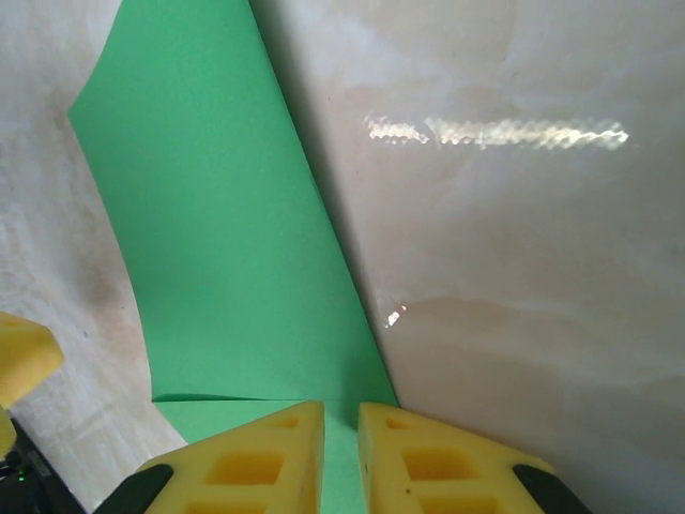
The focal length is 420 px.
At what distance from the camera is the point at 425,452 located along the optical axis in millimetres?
70

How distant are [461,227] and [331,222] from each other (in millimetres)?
27

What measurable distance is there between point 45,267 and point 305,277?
0.628 feet

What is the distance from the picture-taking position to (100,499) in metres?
0.28

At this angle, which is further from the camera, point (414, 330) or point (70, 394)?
point (70, 394)

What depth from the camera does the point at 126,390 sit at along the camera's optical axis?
0.18 m

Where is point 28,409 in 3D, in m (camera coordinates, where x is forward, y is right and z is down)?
(0.347, -0.263, 0.124)

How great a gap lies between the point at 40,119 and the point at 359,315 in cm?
16.5

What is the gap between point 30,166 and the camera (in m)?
0.19

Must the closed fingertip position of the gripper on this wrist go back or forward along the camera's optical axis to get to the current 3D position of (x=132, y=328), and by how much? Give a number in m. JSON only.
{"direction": "forward", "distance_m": 0.068}

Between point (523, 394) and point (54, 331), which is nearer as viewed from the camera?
point (523, 394)

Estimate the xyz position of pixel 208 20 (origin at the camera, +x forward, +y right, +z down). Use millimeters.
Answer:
(88, -29, -51)

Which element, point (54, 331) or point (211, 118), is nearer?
point (211, 118)

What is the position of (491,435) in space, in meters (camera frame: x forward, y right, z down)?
(0.073, 0.026, 0.030)

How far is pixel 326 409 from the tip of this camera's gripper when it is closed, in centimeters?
0.7

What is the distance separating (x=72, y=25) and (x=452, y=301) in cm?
14.4

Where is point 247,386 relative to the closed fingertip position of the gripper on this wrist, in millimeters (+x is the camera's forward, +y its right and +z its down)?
(24, -27, 0)

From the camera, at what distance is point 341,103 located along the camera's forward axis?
0.07 m

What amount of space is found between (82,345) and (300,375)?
0.16 m

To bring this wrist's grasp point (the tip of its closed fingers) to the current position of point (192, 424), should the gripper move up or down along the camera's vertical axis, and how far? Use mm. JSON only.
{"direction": "down", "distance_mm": 22}

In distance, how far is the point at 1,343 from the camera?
5.34 inches

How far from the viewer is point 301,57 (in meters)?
0.08

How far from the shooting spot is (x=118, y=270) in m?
0.16

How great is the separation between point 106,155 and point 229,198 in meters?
0.06

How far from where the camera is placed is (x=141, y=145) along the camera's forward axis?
0.390ft

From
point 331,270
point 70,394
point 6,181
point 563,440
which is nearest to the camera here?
point 563,440

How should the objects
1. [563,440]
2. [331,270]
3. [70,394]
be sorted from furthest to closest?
[70,394] → [331,270] → [563,440]
